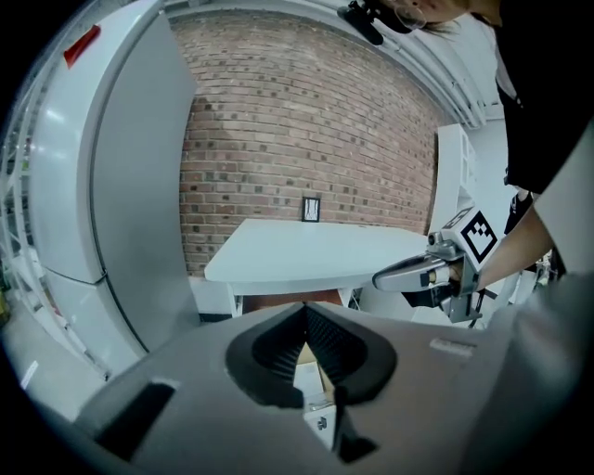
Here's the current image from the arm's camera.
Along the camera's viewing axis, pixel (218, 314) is 856 mm out.
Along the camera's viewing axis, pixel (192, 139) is 571 mm out.
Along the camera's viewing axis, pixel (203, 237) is 738 mm out.
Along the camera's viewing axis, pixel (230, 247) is 353 mm out.
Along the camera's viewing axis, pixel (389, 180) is 970 mm out.
